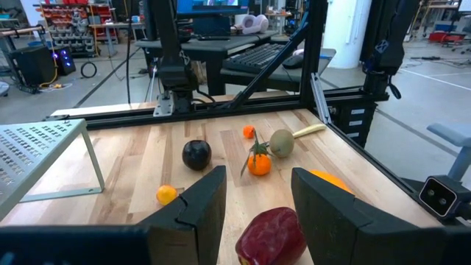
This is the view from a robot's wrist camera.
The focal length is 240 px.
Input: What's the actual width across the brown kiwi-like fruit at pixel x=282, y=140?
Output: 49mm.
Input: Now determine: the brown kiwi-like fruit at pixel x=282, y=140 or the maroon fruit at pixel x=270, y=244, which is farther from the camera?
Output: The brown kiwi-like fruit.
